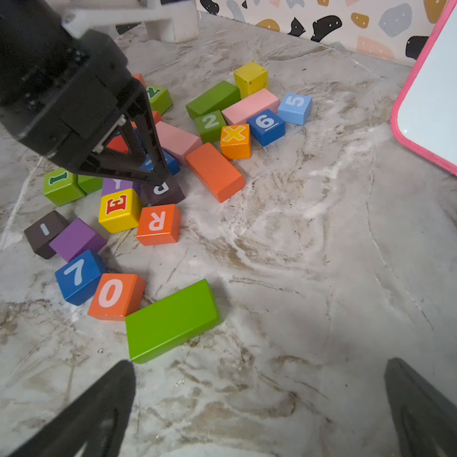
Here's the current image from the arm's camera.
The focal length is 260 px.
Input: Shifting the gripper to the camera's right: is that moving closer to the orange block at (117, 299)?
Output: no
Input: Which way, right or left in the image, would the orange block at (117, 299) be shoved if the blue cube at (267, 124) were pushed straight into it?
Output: left
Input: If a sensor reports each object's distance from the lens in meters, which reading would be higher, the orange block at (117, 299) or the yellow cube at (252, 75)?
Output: the yellow cube
